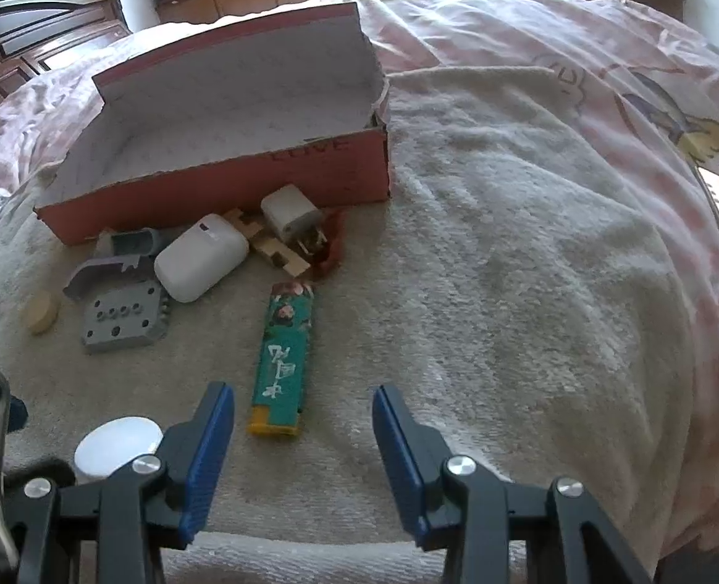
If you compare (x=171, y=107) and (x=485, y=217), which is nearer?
(x=485, y=217)

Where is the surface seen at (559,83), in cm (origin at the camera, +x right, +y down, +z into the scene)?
(20.2, -19.8, 28.9)

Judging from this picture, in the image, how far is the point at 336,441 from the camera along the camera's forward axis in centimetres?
15.4

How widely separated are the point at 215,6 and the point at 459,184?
97.39 inches

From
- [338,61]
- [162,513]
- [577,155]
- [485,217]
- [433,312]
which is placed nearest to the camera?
[162,513]

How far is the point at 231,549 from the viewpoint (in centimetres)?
11.3

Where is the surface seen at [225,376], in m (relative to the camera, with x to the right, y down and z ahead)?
(-0.066, 0.042, 0.177)

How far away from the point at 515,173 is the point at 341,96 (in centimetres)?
17.4

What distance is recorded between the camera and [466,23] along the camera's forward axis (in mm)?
379

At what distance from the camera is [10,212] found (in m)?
0.31

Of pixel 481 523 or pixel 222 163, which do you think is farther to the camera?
pixel 222 163

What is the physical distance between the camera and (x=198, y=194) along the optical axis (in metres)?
0.22

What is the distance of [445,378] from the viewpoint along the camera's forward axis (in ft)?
0.54

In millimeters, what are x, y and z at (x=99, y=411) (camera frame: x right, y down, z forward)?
(-143, 68, 168)

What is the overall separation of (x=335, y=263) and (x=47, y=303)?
0.21 metres

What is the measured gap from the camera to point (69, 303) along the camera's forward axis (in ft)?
0.71

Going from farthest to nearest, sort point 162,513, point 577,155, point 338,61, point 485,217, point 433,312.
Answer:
point 338,61 → point 577,155 → point 485,217 → point 433,312 → point 162,513

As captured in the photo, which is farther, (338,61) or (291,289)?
(338,61)

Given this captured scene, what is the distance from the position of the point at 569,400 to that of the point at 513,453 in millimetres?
35

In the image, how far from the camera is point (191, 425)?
0.09 meters

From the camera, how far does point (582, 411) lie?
0.14 metres

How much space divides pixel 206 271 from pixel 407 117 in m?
0.20

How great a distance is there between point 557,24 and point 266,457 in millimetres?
630
